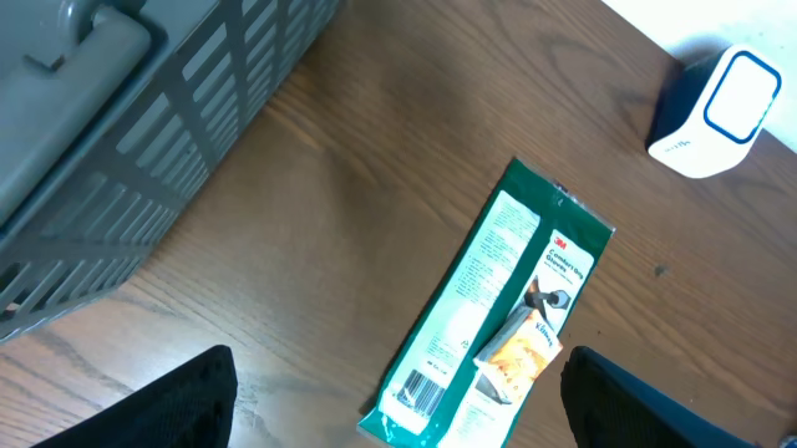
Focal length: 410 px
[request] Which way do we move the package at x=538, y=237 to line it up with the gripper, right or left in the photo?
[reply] left
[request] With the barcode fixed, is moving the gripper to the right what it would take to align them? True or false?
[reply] true
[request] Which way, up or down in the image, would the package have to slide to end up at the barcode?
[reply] down
